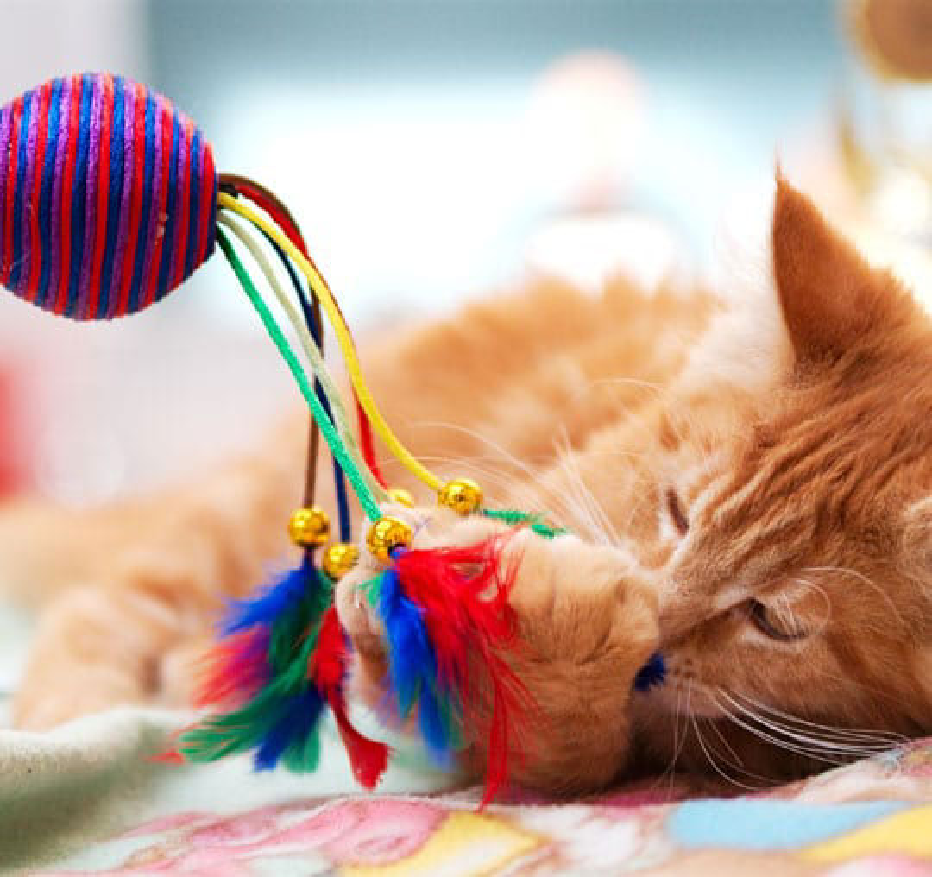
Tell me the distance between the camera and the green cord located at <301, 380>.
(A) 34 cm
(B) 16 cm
(A)
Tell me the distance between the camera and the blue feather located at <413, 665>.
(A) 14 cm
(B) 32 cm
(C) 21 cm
(B)
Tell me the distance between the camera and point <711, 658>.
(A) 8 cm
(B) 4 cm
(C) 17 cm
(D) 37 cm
(D)
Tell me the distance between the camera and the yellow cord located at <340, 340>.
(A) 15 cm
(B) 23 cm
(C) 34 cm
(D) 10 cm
(C)
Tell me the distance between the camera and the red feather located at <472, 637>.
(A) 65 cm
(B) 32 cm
(B)
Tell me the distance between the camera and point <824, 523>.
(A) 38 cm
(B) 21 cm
(A)
